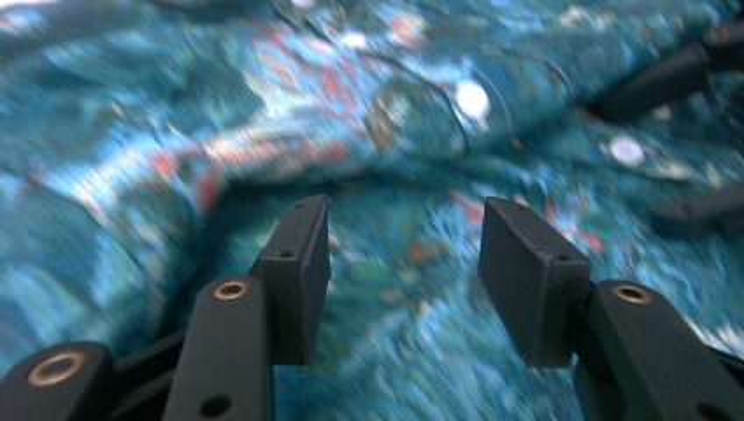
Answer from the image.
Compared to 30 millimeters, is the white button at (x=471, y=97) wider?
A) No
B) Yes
A

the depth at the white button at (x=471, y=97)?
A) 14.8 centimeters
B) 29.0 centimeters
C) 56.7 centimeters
A

